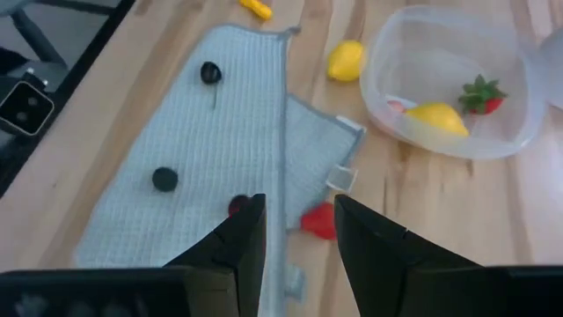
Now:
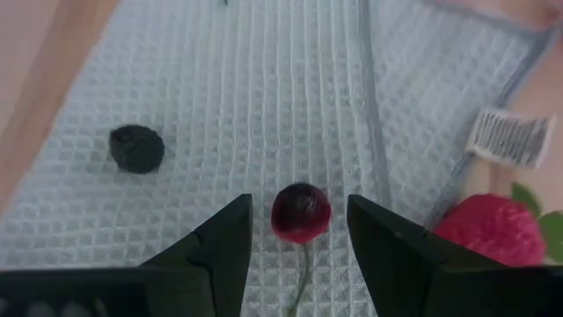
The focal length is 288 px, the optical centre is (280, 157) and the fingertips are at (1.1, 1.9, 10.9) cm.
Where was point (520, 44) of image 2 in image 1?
[351, 135]
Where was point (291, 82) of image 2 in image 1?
[244, 149]
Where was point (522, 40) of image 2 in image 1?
[352, 134]
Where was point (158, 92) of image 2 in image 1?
[176, 152]
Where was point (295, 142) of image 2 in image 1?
[243, 178]
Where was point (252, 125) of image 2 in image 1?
[222, 170]
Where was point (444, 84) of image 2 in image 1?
[318, 152]
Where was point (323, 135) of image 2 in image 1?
[256, 175]
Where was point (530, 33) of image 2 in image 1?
[355, 130]
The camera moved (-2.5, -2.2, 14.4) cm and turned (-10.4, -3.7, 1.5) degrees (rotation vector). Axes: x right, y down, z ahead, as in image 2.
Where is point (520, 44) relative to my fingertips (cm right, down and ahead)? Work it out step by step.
In image 1: (351, 135)
Lens distortion: small
Corrected for the turn = (351, 135) rotated by (10.4, 3.7, -1.5) degrees = (372, 78)
Parallax in x = 372 − 520 = -148 px
Pixels from centre = 372 − 280 = 92 px
Depth = (focal length × move right − pixels from centre × move ahead) / parallax = (288 × (-2.5) − 92 × 14.4) / (-148) = (-720 − 1324.8) / (-148) = -2044.8 / (-148) = 13.8 cm
Right of the camera ≈ 11.7 cm
Down from the camera ≈ -5.5 cm
From the fingertips = (right, down, depth) − fingertips = (11.7, -5.5, 13.8) − (1.1, 1.9, 10.9) = (10.6, -7.4, 2.9) cm
Between the fingers? no
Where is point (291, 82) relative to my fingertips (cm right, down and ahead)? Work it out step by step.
In image 1: (244, 149)
Lens distortion: small
Corrected for the turn = (244, 149) rotated by (10.4, 3.7, -1.5) degrees = (261, 97)
Parallax in x = 261 − 291 = -30 px
Pixels from centre = 261 − 280 = -19 px
Depth = (focal length × move right − pixels from centre × move ahead) / parallax = (288 × (-2.5) − (-19) × 14.4) / (-30) = (-720 − (-273.6)) / (-30) = -446.4 / (-30) = 14.9 cm
Right of the camera = (x − centre x) × depth / focal length = (291 − 280) × 14.9 / 288 = 0.6 cm
Down from the camera = (y − centre y) × depth / focal length = (82 − 157) × 14.9 / 288 = -3.9 cm
From the fingertips = (right, down, depth) − fingertips = (0.6, -3.9, 14.9) − (1.1, 1.9, 10.9) = (-0.5, -5.8, 4.0) cm
Between the fingers? no
